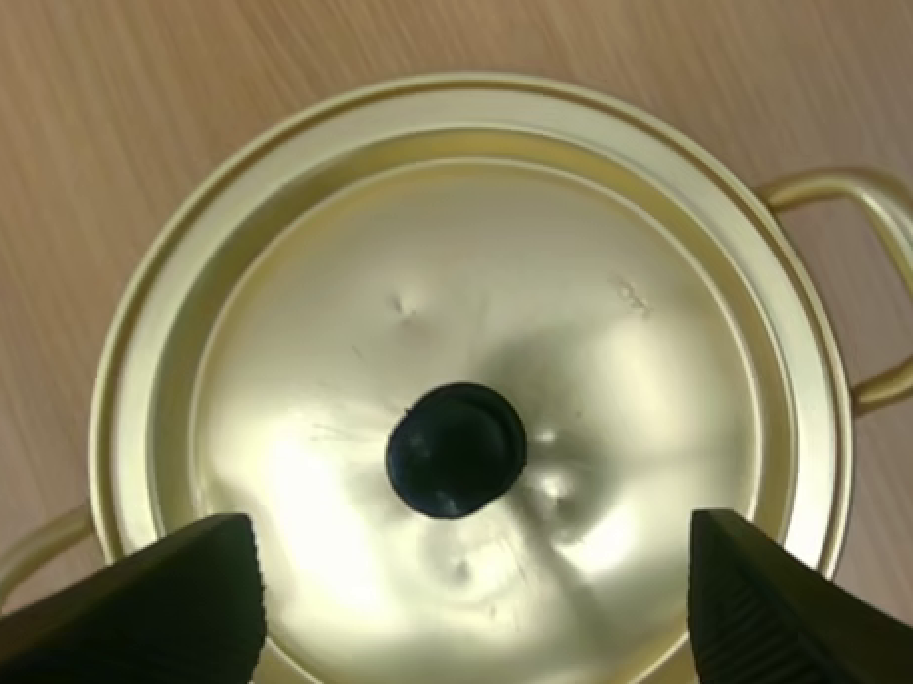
Should the black knob go down or up in the frame in order to reach the round golden lid? Answer: Up.
Is the black knob thinner than 1.7 centimetres across? Return a boolean. Answer: False
